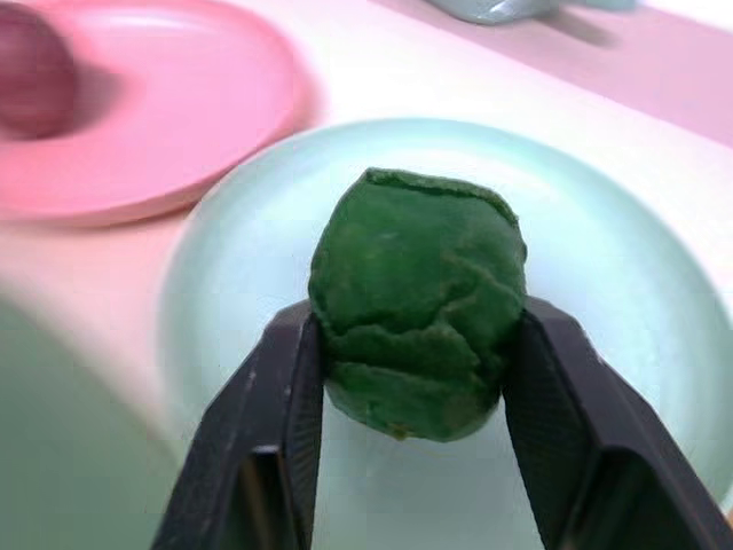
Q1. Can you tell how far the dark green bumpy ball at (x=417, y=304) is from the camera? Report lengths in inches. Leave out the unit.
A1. 2.9

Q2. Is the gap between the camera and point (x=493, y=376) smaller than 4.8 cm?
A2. no

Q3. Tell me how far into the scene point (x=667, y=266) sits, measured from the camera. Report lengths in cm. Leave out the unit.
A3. 18.4

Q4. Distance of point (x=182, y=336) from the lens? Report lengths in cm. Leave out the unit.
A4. 16.0

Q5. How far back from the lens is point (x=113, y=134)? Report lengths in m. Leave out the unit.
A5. 0.227

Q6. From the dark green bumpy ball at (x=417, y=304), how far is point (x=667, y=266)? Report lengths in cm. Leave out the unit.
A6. 16.1

